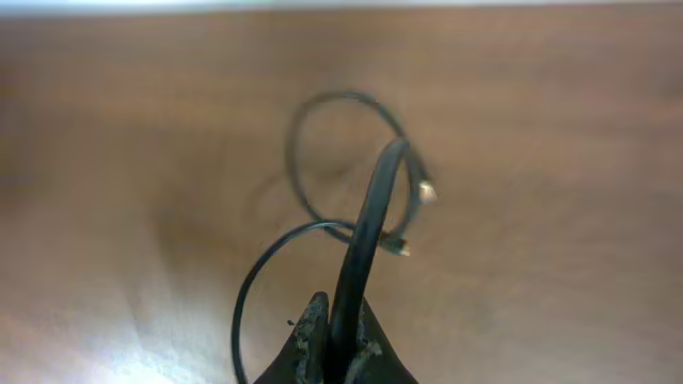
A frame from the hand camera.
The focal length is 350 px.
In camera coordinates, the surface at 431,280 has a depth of 28.5 centimeters.
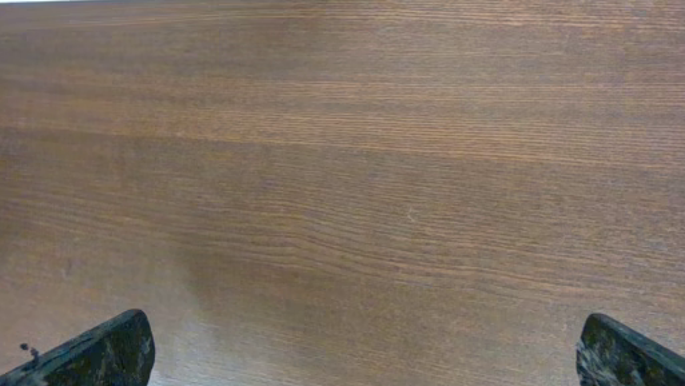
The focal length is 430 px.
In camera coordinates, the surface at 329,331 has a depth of 35.8 centimeters.
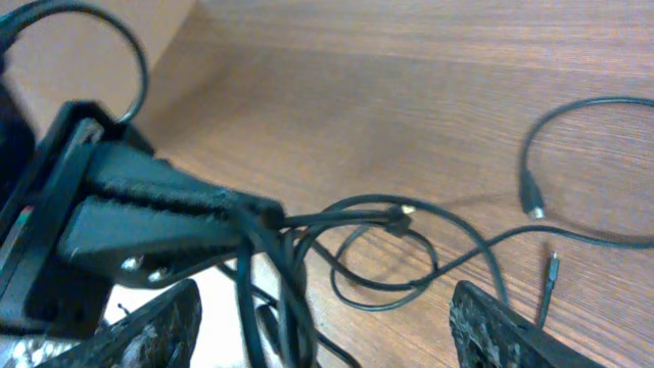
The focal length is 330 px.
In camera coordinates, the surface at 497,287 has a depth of 32.2 centimeters.
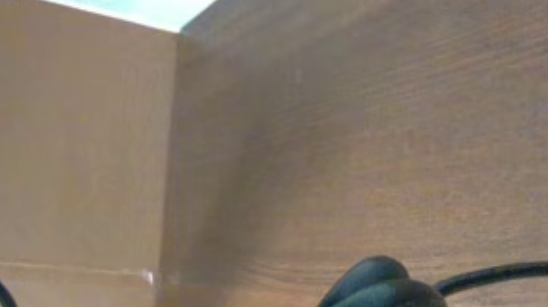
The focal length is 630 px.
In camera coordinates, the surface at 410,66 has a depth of 57.4 centimeters.
